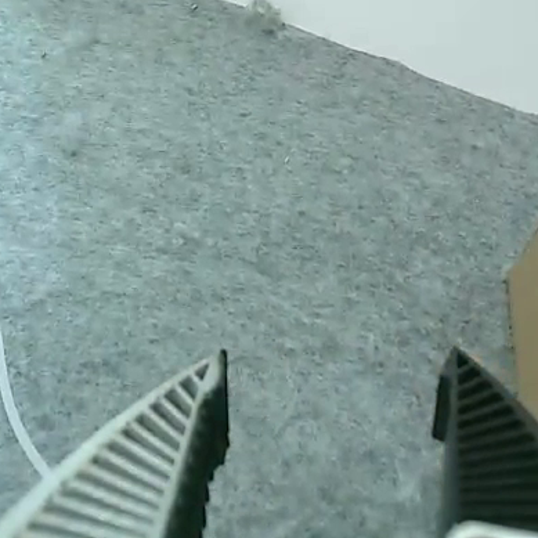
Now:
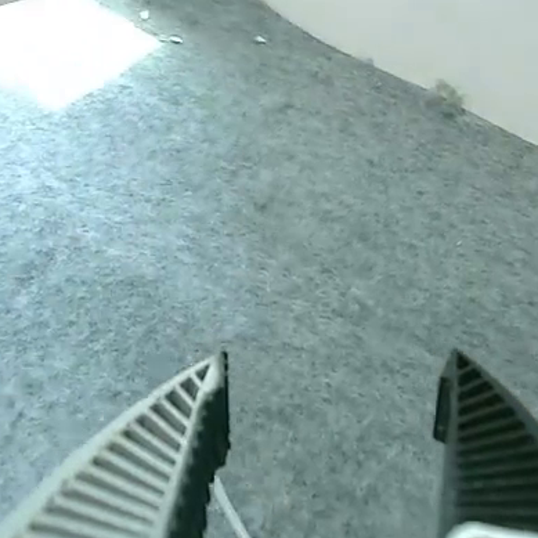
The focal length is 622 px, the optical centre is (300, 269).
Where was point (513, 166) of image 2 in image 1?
[337, 75]
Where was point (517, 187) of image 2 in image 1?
[343, 95]
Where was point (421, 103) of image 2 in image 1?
[239, 22]
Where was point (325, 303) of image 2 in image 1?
[148, 243]
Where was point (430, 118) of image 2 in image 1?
[250, 37]
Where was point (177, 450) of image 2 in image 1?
on the gripper
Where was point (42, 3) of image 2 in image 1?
out of view
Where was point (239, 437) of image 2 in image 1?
[63, 397]
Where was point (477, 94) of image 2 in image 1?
[295, 5]
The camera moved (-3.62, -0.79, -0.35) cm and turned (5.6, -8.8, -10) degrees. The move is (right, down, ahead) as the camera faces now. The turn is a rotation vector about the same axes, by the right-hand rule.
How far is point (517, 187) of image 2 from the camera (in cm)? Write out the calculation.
In image 1: (343, 95)
Lens distortion: small
With the camera's turn undone = (343, 95) rotated by (-5.6, 8.8, 10) degrees = (463, 174)
Disparity in x = 463 - 517 = -54 px
Pixels from centre = 463 - 300 = 163 px
Depth = (focal length * move right - pixels from centre * move ahead) / disparity = (622 * (-3.62) - 163 * (-0.35)) / (-54) = (-2251.64 - (-57.05)) / (-54) = -2194.59 / (-54) = 40.6 cm
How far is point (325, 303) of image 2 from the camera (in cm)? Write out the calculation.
In image 1: (148, 243)
Lens distortion: small
With the camera's turn undone = (148, 243) rotated by (-5.6, 8.8, 10) degrees = (247, 286)
Disparity in x = 247 - 325 = -78 px
Pixels from centre = 247 - 300 = -53 px
Depth = (focal length * move right - pixels from centre * move ahead) / disparity = (622 * (-3.62) - (-53) * (-0.35)) / (-78) = (-2251.64 - 18.55) / (-78) = -2270.19 / (-78) = 29.1 cm
